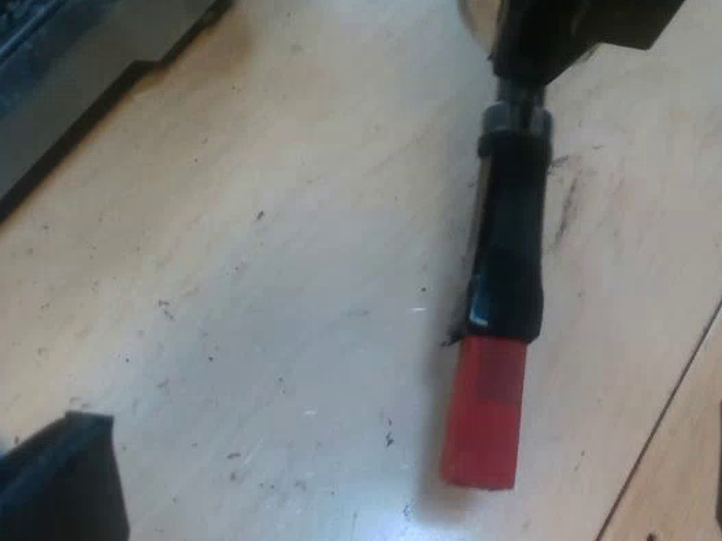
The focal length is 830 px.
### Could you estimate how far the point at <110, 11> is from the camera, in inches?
12.6 in

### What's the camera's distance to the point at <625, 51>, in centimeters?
38.6 cm

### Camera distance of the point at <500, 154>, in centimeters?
27.7 cm

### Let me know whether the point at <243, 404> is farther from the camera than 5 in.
yes

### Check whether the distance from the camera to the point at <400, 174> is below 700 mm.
yes

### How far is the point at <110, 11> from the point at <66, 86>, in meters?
0.033 m

